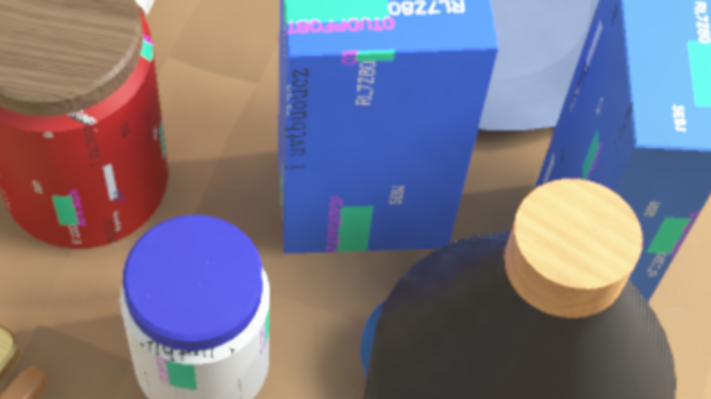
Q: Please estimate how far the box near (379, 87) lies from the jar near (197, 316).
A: 0.123m
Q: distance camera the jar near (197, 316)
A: 0.535m
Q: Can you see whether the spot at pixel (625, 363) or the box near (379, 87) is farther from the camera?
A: the box near (379, 87)
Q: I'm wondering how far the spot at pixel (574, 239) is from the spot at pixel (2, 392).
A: 0.381m
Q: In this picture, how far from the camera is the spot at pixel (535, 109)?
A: 0.696m
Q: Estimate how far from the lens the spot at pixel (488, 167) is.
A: 0.693m
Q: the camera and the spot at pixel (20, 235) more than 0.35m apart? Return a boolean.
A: true
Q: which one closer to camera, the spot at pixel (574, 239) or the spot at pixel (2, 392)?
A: the spot at pixel (574, 239)
